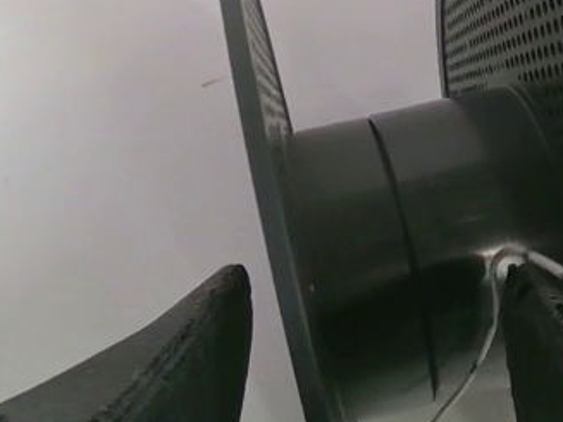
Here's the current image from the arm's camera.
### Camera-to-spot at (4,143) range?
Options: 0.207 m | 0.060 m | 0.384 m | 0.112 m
0.384 m

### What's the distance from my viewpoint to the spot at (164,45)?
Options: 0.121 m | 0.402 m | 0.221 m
0.402 m

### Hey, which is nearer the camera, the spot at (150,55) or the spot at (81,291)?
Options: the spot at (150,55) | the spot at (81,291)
the spot at (81,291)

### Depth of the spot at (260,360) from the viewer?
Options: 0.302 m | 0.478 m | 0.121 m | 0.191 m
0.302 m

